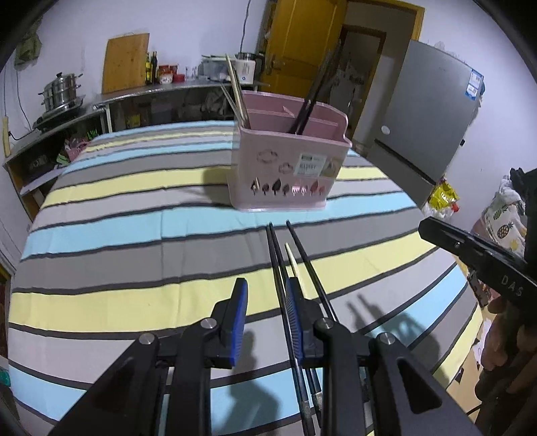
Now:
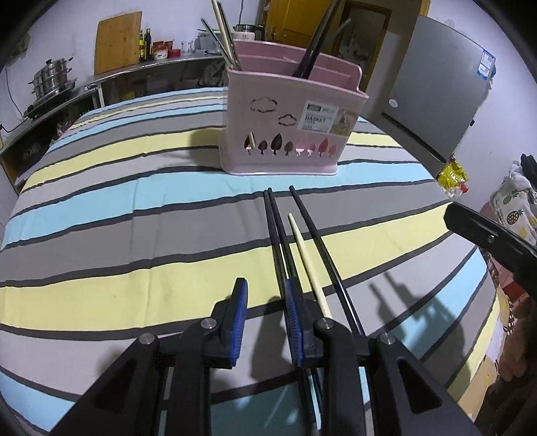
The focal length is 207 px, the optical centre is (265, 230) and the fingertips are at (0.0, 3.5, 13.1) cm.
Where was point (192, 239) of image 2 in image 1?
[211, 262]
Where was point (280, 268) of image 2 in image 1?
[279, 285]
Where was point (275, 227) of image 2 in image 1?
[275, 253]
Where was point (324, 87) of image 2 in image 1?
[314, 142]
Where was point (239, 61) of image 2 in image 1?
[248, 117]
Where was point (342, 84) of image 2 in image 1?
[330, 133]
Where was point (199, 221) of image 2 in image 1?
[216, 248]
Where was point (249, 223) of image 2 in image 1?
[254, 251]
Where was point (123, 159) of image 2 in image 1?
[145, 191]
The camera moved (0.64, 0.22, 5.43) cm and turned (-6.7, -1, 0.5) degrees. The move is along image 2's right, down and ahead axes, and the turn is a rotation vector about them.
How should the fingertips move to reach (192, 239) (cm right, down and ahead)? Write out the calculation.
In image 1: (211, 262)
Lens distortion: small
With the camera's turn undone = (211, 262) rotated by (6.7, 1, -0.5) degrees = (216, 238)
Parallax in x = 216 - 192 = 24 px
Pixels from centre = 216 - 265 = -49 px
Depth = (focal length × move right - pixels from centre × move ahead) / parallax = (207 × 0.64 - (-49) × 5.43) / 24 = (132.48 - (-266.07)) / 24 = 398.55 / 24 = 16.6 cm
Right of the camera ≈ -6.1 cm
Down from the camera ≈ 0.7 cm
From the fingertips = (right, down, depth) - fingertips = (-6.1, 0.7, 16.6) - (0.0, 3.5, 13.1) = (-6.1, -2.8, 3.5) cm
Would the fingertips close on that exact spot? no
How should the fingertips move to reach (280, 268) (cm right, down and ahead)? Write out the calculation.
In image 1: (279, 285)
Lens distortion: small
With the camera's turn undone = (279, 285) rotated by (6.7, 1, -0.5) degrees = (283, 260)
Parallax in y = 260 - 268 = -8 px, too small to triangulate
Depth ≈ 15.5 cm
Right of the camera = (x - centre x) × depth / focal length = (280 - 265) × 15.5 / 207 = 1.1 cm
Down from the camera = (y - centre y) × depth / focal length = (268 - 230) × 15.5 / 207 = 2.8 cm
From the fingertips = (right, down, depth) - fingertips = (1.1, 2.8, 15.5) - (0.0, 3.5, 13.1) = (1.1, -0.7, 2.4) cm
Would the fingertips close on that exact spot? no
